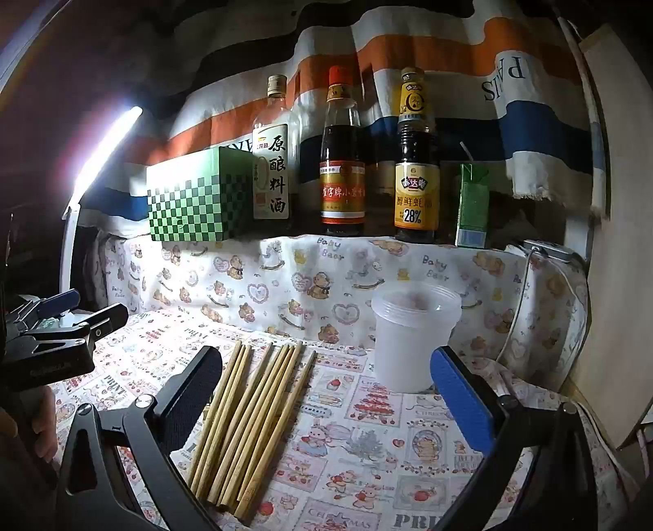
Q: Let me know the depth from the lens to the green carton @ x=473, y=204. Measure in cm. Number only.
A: 27.0
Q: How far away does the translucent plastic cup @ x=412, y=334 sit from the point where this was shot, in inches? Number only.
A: 8.7
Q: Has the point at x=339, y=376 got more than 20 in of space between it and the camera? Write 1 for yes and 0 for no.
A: 0
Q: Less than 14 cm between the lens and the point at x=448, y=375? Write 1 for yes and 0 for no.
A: 1
